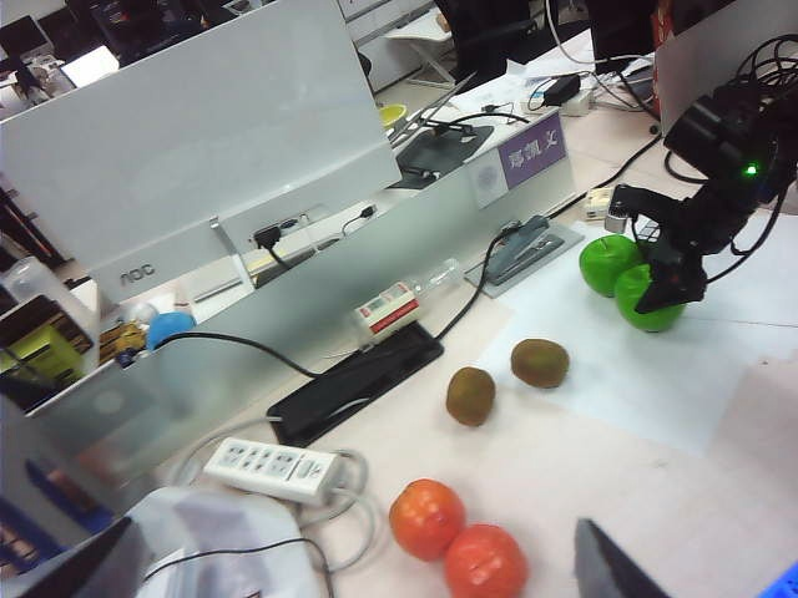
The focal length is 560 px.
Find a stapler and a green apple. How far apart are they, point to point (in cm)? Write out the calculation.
Stapler: at (530, 243), depth ~ 88.1 cm
Green apple: at (611, 254), depth ~ 74.2 cm
Gap across the image ~ 8.1 cm
Depth gap = 88.1 - 74.2 = 13.9 cm
Straight-line distance = sqrt(gap across the image**2 + depth gap**2) = sqrt(8.1**2 + 13.9**2) = 16.1 cm
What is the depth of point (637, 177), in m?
0.98
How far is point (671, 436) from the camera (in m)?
0.60
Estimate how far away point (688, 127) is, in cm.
56.7
